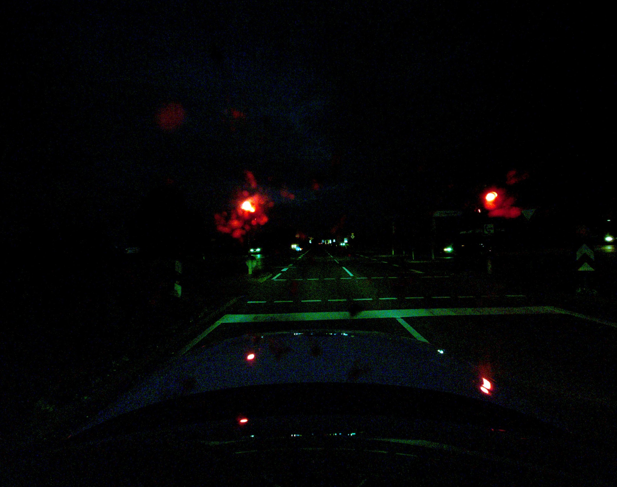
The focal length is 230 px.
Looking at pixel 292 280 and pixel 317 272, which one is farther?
pixel 317 272

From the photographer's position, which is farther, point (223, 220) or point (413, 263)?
point (223, 220)

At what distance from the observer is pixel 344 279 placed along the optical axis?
9.61 m

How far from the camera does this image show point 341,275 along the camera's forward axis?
10926 millimetres

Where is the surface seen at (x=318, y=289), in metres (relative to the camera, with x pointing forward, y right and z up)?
(7.60, 0.20, -1.55)

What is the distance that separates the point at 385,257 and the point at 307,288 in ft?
54.2

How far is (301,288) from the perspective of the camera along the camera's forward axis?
7.85 meters

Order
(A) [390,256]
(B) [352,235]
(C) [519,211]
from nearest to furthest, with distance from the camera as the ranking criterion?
(C) [519,211]
(A) [390,256]
(B) [352,235]

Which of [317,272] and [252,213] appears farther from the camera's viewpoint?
[317,272]

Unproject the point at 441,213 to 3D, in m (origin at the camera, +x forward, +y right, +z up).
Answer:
(17.59, 9.80, 2.13)

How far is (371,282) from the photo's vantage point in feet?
28.4

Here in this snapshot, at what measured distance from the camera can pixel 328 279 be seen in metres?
9.70

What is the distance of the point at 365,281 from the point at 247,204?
20.3ft

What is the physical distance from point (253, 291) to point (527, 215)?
1211cm

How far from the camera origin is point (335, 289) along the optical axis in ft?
25.0

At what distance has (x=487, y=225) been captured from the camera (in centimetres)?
1005

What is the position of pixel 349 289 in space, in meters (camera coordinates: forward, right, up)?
(7.51, 1.20, -1.52)

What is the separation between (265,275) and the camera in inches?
415

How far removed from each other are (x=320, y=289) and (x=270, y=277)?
3.72m

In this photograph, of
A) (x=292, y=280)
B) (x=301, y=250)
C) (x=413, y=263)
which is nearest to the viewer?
(x=292, y=280)

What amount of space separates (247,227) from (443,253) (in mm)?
20206

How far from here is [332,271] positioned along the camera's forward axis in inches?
487

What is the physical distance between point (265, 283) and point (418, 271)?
8.00 meters
